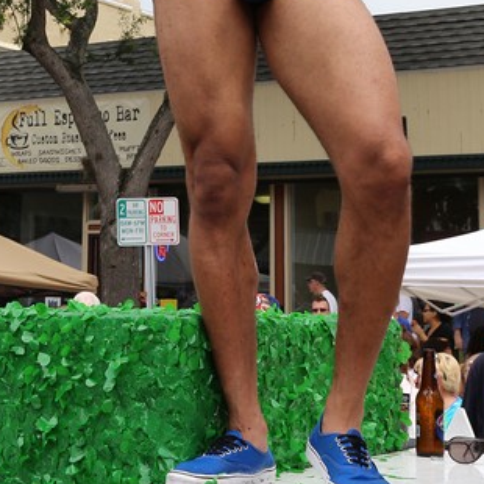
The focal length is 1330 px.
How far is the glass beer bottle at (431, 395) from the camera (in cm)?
420.7
